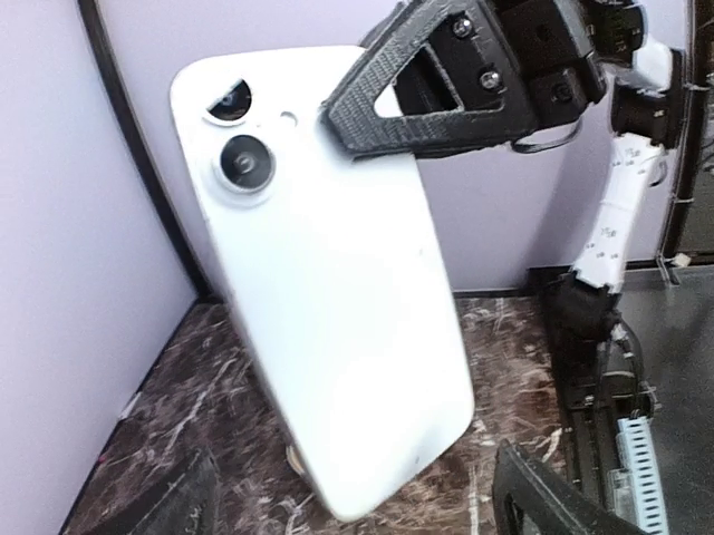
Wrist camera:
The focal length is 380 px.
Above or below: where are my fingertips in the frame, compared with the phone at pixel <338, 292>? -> The fingertips appear below the phone at pixel <338, 292> in the frame.
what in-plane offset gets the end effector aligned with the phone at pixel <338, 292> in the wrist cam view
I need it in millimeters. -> About 5 mm to the left and 38 mm up.
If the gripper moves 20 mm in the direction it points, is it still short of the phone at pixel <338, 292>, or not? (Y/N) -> Y
